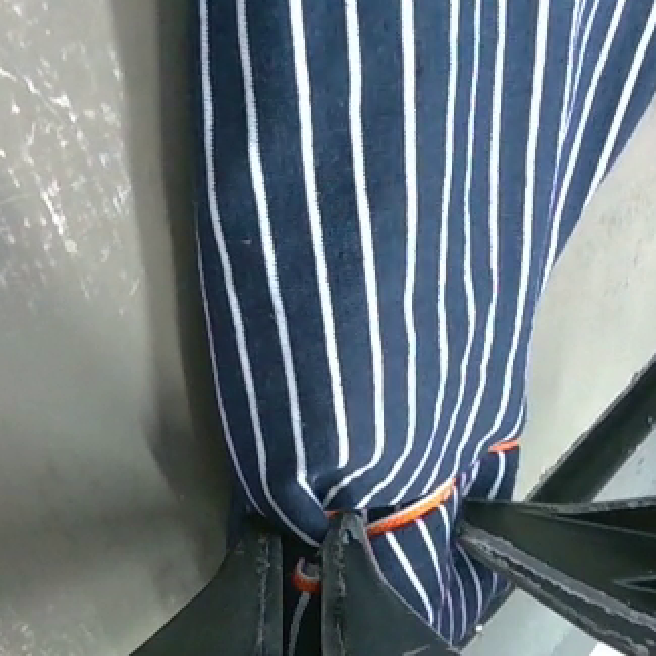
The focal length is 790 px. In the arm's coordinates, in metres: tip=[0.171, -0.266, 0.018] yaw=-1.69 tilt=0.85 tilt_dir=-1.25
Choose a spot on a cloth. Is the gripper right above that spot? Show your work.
Cloth: at (418, 112)
Spot straight below the gripper: (270, 510)
Gap right in the picture: about 0.012 m
Gap up in the picture: about 0.075 m
Picture right, in the arm's axes = (cos(yaw), sin(yaw)) = (cos(-1.69), sin(-1.69)) = (-0.119, -0.993)
Picture up, in the arm's axes = (-sin(yaw), cos(yaw)) = (0.993, -0.119)
Move = gap right * picture right + gap up * picture up = 0.012 * (-0.119, -0.993) + 0.075 * (0.993, -0.119) = (0.073, -0.021) m
Target = tip + move = (0.171, -0.266) + (0.073, -0.021) = (0.244, -0.287) m
Length of the move = sqrt(0.073^2 + (-0.021)^2) = 0.076 m
Lined up (within 0.02 m)? 0.076 >= 0.02, so no
